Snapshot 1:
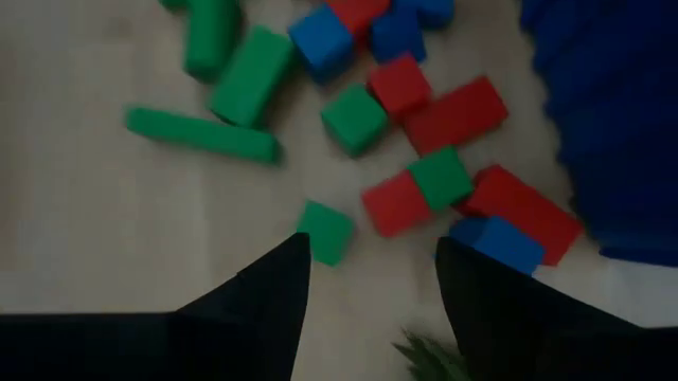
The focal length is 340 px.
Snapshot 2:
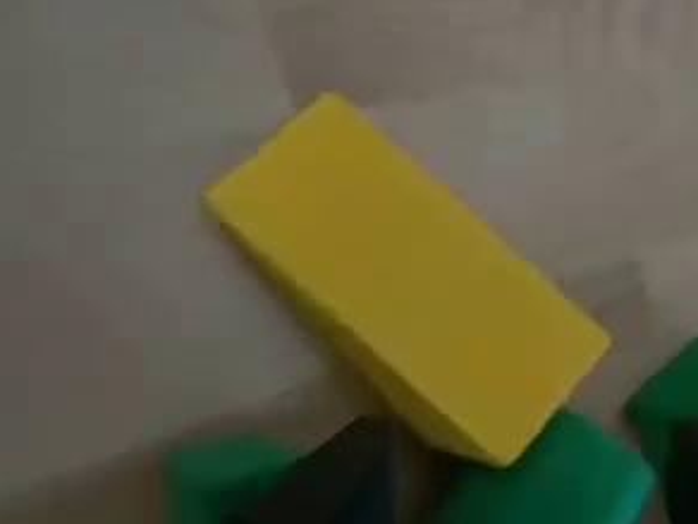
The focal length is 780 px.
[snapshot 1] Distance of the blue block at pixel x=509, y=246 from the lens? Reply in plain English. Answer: The depth of the blue block at pixel x=509, y=246 is 17.0 centimetres.
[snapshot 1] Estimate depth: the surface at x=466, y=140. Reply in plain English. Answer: The depth of the surface at x=466, y=140 is 22.3 centimetres.
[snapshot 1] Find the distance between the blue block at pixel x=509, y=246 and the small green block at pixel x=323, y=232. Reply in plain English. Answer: The distance separating the blue block at pixel x=509, y=246 and the small green block at pixel x=323, y=232 is roughly 9.8 centimetres.
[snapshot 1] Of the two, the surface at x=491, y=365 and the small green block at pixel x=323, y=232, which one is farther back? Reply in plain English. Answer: Of the surface at x=491, y=365 and the small green block at pixel x=323, y=232, the more distant from the viewpoint is the small green block at pixel x=323, y=232.
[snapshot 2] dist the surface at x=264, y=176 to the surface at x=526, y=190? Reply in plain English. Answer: Measured in 3D, the distance from the surface at x=264, y=176 to the surface at x=526, y=190 is 5.4 centimetres.
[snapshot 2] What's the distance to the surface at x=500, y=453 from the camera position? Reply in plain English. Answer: The z-distance from the camera to the surface at x=500, y=453 is 12.1 centimetres.
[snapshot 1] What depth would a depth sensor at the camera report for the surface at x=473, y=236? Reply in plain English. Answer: The camera sees the surface at x=473, y=236 at a depth of 18.0 centimetres.
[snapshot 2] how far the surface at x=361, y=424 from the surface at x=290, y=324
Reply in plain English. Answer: A string stretched from the surface at x=361, y=424 to the surface at x=290, y=324 would measure 3.9 centimetres.
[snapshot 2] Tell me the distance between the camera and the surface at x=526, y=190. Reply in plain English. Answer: The surface at x=526, y=190 sits 15.6 centimetres from the camera.
